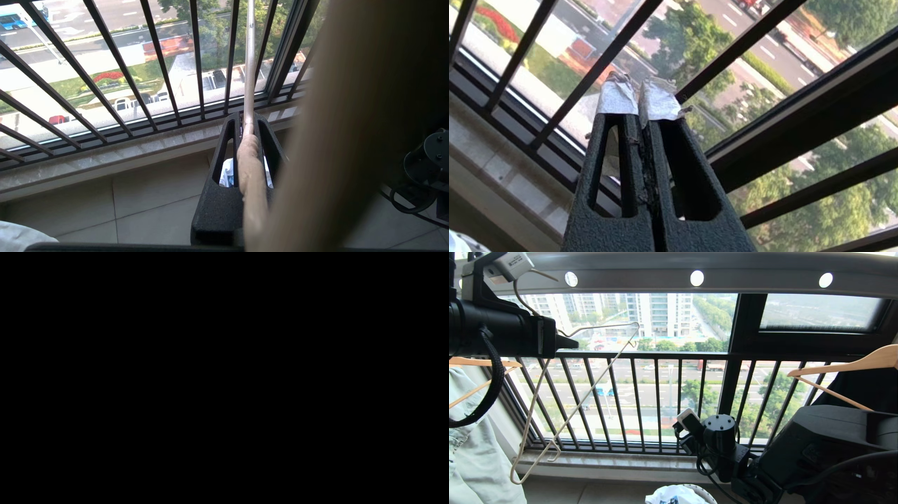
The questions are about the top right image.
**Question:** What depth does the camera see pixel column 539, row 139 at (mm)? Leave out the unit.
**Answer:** 734

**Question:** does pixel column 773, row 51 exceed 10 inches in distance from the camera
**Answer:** yes

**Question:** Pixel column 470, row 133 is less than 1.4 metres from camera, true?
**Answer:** yes

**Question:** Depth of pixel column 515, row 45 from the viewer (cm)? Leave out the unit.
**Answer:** 66.4

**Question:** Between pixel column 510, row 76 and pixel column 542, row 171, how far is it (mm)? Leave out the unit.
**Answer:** 198

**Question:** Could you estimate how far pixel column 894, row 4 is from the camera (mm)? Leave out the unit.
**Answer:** 490

